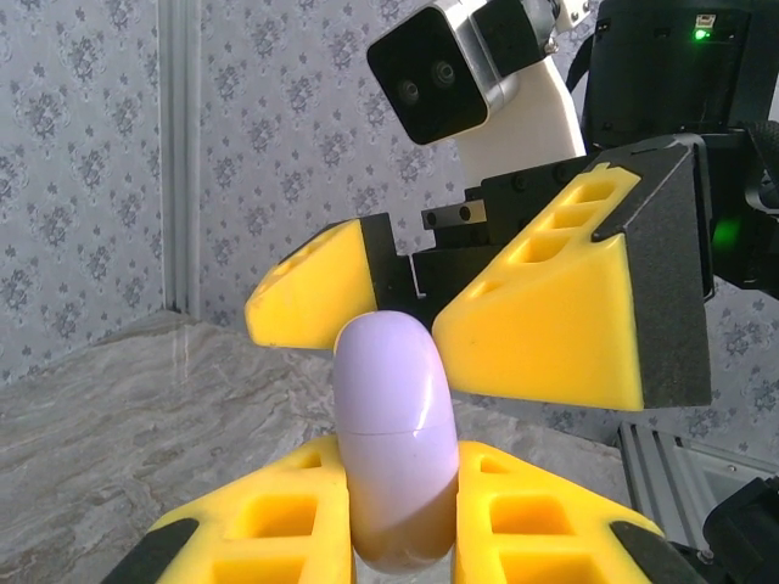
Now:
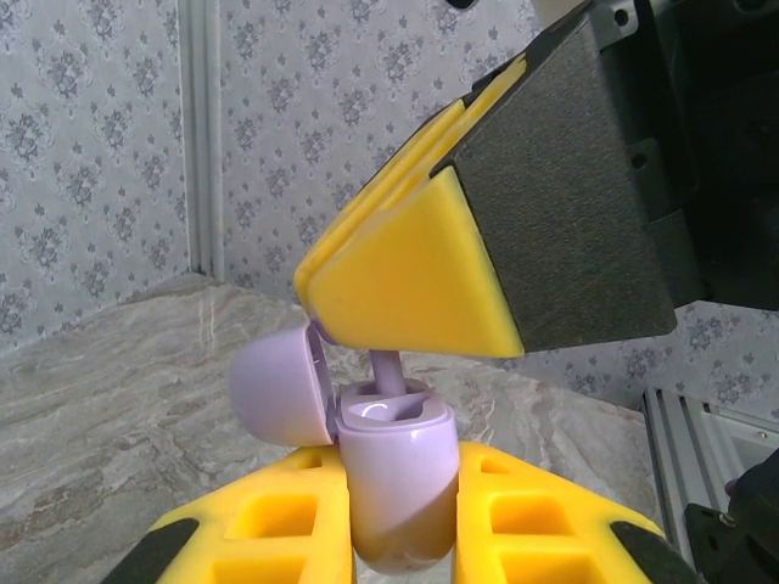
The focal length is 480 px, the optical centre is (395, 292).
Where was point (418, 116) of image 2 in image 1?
[397, 159]
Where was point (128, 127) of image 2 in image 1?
[105, 166]
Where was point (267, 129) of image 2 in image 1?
[246, 168]
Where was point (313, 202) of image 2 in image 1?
[292, 241]
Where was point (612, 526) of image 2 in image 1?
on the gripper
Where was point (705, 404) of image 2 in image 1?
[677, 438]
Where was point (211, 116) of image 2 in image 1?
[189, 154]
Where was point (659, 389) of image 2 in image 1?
[633, 424]
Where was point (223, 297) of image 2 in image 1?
[199, 336]
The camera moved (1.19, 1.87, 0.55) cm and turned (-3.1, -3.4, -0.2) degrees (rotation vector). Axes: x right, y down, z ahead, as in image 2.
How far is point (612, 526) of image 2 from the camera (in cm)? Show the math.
Same point in image 1: it moves with the camera, so can't triangulate
Depth by eye: about 6.1 cm
